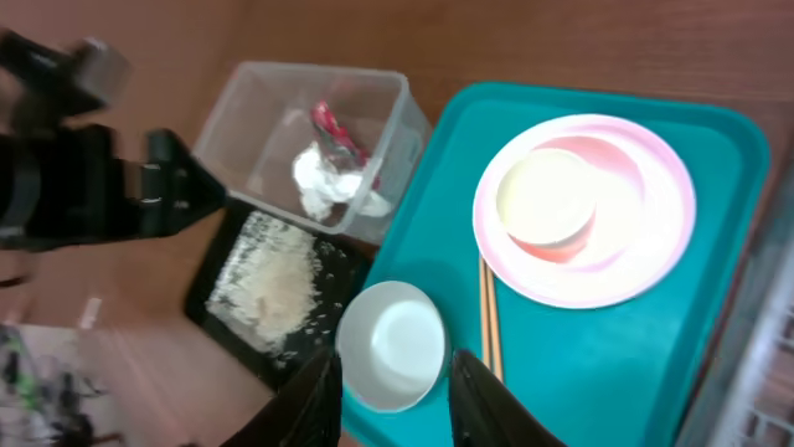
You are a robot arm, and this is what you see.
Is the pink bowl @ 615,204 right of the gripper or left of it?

right

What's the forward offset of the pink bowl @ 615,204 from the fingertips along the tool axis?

22.4 centimetres

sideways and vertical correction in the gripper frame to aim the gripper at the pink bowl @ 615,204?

17.5 centimetres to the right, 4.8 centimetres down

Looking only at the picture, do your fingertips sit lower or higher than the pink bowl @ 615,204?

lower

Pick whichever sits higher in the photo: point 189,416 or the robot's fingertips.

the robot's fingertips

